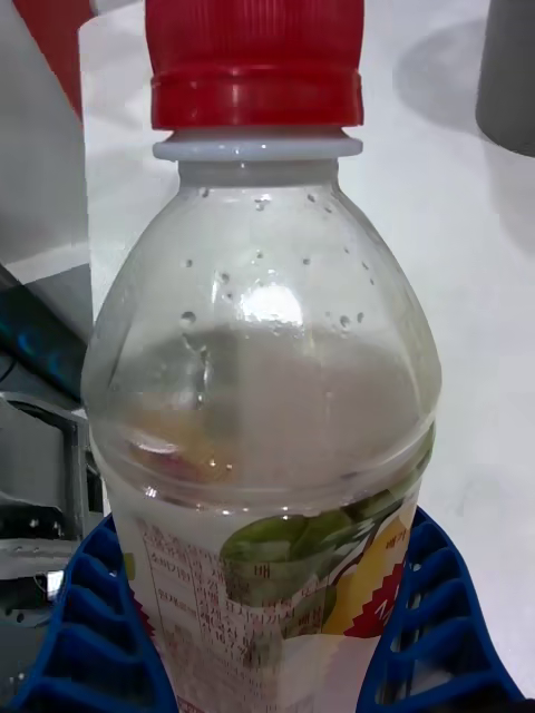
depth from camera for the spot at (133, 36)
No need to be exact. Roughly 690 mm from the viewpoint.
Estimate depth: the spot at (517, 347). No need to be exact. 319 mm from the camera.
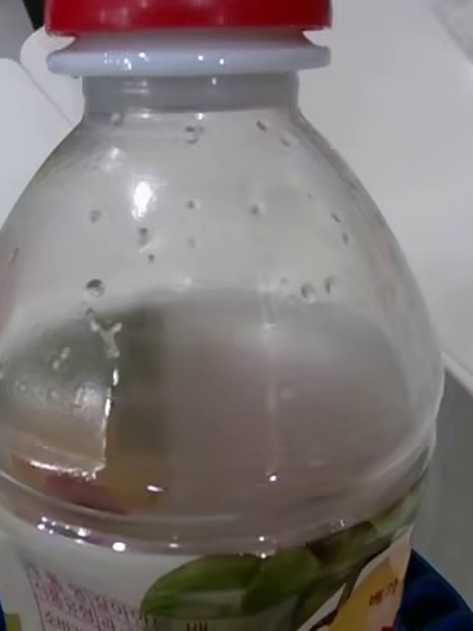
depth from camera for the spot at (452, 458)
No need to be exact. Roughly 242 mm from the viewpoint.
Estimate depth: the spot at (450, 292). No need to be exact. 485 mm from the camera.
